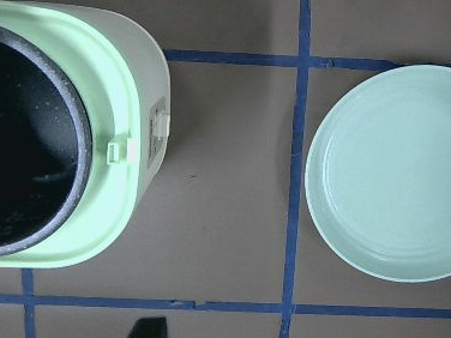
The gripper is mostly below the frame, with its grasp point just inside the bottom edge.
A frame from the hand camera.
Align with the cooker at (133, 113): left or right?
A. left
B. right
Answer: A. left
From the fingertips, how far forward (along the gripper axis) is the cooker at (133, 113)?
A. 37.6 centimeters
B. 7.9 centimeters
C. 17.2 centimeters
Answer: C. 17.2 centimeters
